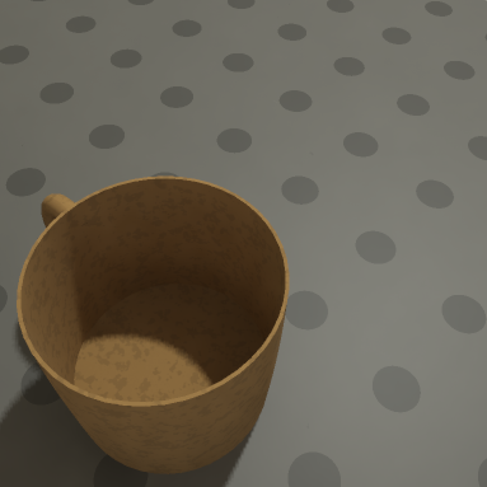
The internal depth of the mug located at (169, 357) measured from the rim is 7.9 cm.
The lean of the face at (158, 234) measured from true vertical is 2°.
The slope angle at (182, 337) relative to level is 0°.
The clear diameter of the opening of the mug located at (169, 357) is 9.6 cm.
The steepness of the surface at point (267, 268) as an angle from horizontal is 89°.
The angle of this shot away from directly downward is 36°.
